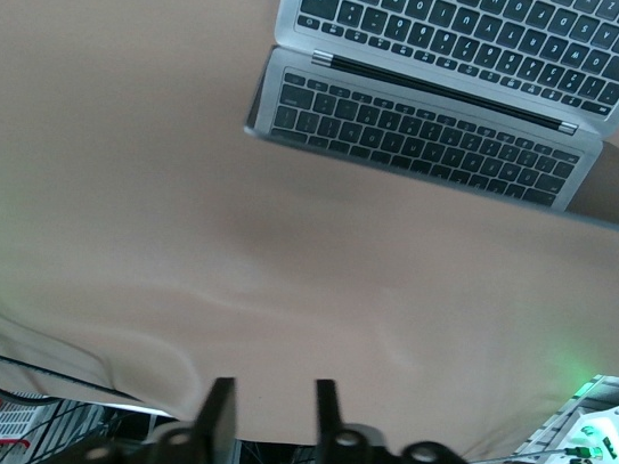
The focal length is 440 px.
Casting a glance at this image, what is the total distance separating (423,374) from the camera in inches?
22.58

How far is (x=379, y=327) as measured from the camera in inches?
20.65

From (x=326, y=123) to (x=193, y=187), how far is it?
140 millimetres

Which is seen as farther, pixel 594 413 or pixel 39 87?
pixel 594 413

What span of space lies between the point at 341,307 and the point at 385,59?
0.889 ft

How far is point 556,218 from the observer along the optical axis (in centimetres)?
43.8

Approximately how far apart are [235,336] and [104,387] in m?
0.211

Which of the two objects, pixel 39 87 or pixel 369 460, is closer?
pixel 369 460

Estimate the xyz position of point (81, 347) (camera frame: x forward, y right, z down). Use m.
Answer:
(0.542, -0.285, 0.144)

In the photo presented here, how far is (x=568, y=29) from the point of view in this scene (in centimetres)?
33.7

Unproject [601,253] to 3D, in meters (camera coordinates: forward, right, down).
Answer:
(0.464, 0.306, 0.023)

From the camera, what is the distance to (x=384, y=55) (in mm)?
348

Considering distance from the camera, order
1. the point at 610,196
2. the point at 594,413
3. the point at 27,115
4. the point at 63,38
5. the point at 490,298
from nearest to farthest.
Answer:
the point at 63,38, the point at 27,115, the point at 610,196, the point at 490,298, the point at 594,413

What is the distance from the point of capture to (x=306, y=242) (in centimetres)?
45.3

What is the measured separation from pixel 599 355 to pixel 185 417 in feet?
1.835

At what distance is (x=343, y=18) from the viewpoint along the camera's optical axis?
33.2 centimetres

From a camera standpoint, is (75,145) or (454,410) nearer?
(75,145)

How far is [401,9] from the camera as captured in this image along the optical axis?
0.328m

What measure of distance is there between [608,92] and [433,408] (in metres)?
0.447

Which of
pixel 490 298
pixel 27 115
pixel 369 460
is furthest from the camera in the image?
pixel 490 298

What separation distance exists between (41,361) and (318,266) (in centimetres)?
38.9

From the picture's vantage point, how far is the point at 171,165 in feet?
1.323

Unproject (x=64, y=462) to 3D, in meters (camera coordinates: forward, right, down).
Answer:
(0.103, -0.059, 0.055)
